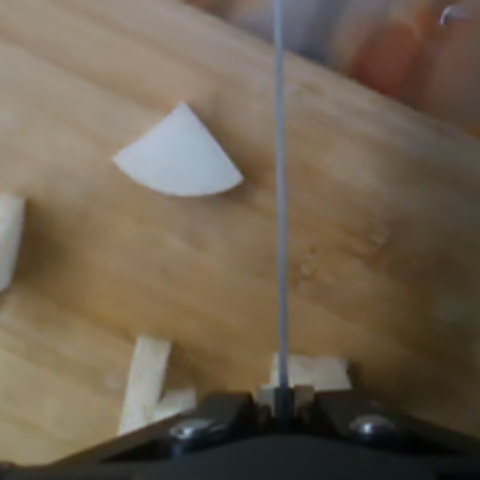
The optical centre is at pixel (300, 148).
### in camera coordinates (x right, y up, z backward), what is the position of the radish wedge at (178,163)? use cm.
(-4.3, -0.6, -32.4)

